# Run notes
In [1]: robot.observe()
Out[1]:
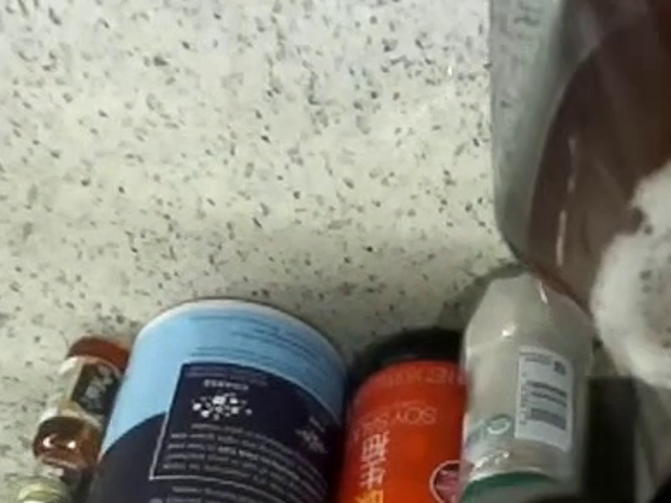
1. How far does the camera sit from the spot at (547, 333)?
0.422 m
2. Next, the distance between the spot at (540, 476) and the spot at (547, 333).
0.061 m
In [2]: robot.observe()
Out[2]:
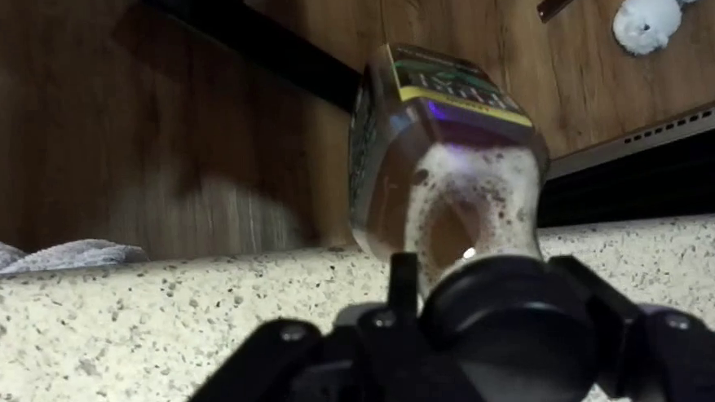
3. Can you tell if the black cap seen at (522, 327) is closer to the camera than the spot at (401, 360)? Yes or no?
no
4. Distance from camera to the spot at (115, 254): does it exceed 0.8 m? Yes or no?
no
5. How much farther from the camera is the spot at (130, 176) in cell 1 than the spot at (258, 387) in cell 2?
0.352 m
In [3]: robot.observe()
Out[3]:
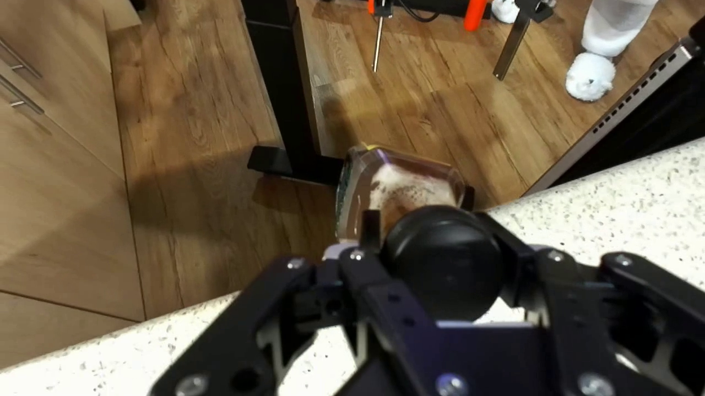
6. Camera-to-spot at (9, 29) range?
0.810 m
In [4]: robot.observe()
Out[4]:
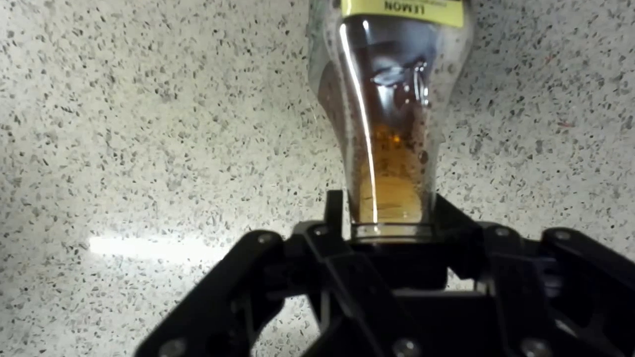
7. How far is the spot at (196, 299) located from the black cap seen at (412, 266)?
0.075 m
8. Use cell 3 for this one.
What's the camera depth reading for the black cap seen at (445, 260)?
0.134 m
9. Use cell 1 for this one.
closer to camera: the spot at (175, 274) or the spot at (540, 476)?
the spot at (540, 476)
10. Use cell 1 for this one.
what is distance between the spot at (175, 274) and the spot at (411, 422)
0.106 m
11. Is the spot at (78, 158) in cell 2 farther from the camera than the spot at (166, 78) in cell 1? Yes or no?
yes
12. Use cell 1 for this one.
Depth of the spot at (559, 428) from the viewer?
0.392 m
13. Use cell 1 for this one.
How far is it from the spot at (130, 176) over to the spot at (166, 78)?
0.045 m
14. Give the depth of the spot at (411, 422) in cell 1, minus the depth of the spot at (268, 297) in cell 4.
0.324 m
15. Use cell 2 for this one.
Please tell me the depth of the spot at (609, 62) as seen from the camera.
1.390 m
